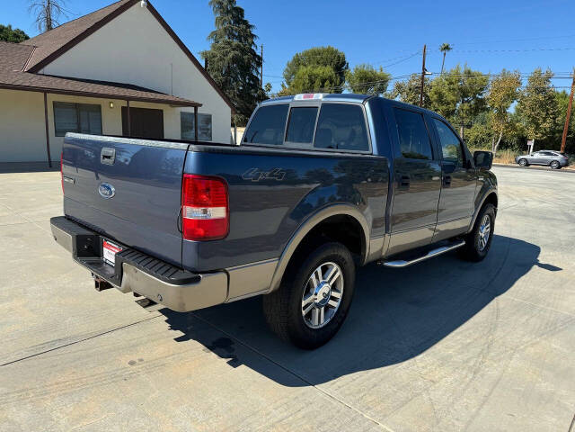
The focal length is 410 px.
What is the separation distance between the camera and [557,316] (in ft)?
13.7

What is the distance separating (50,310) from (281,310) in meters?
2.26

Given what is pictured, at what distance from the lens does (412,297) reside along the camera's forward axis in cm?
449

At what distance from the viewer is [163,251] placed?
2611mm

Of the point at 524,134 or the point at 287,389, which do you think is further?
the point at 524,134

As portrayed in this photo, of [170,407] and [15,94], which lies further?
[15,94]

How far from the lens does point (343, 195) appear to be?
320 cm

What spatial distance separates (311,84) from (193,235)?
58662mm

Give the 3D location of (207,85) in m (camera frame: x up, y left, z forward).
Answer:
(7.10, 4.40, 22.44)

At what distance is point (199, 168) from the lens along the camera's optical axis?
2.33m

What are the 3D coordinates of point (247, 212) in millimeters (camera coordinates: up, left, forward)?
(20, 248, 2543)

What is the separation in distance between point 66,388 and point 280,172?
198 centimetres

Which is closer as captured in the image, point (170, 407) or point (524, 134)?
point (170, 407)

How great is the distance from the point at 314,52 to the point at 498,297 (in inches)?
2639

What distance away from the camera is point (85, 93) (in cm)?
1531

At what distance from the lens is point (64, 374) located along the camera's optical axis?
282 cm

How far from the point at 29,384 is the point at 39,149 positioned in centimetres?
1690

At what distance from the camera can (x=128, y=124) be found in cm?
1692

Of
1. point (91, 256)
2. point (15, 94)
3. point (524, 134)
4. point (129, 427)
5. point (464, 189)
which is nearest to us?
point (129, 427)

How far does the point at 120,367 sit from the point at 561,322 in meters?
4.02

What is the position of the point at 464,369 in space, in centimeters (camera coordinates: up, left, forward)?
(-116, -135, 311)

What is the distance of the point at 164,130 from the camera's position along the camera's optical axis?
2097cm

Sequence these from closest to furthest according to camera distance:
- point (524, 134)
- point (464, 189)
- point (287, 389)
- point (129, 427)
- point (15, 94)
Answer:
point (129, 427), point (287, 389), point (464, 189), point (15, 94), point (524, 134)
